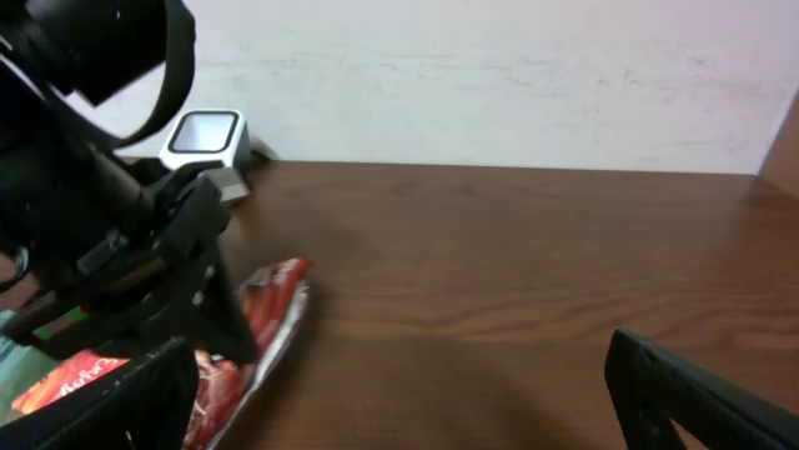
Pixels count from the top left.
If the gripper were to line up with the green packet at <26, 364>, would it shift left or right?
left

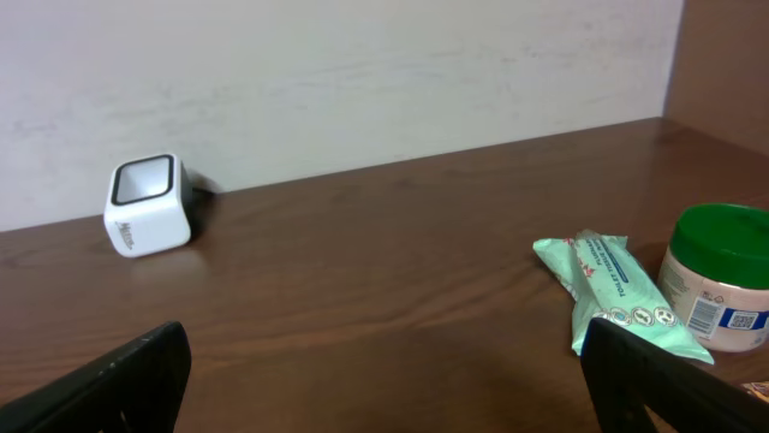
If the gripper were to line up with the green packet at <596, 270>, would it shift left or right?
right

